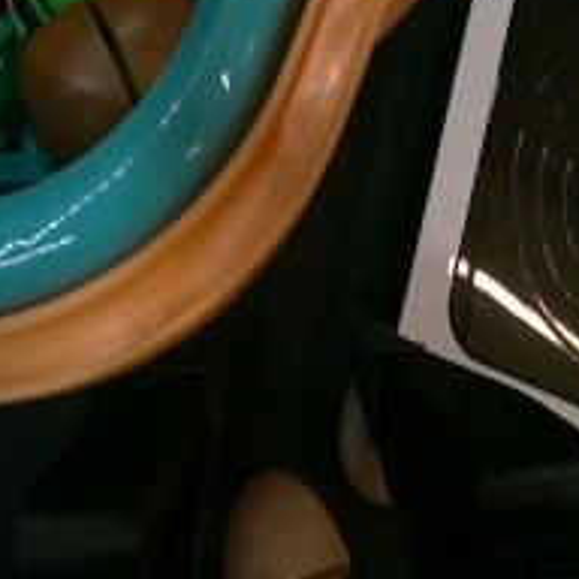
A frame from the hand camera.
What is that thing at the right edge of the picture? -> A white-framed device with a glossy dark panel
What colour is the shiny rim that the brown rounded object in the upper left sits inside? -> Teal
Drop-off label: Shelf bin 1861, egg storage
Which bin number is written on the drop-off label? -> The label gives bin number 1861.
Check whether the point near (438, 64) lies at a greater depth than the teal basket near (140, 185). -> Yes
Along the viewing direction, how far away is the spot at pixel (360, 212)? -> 7 in
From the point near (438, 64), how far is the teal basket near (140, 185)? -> 6 in
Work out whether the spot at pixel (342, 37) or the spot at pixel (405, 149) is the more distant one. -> The spot at pixel (405, 149)
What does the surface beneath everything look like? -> It is a very dark, nearly black surface in dim light.
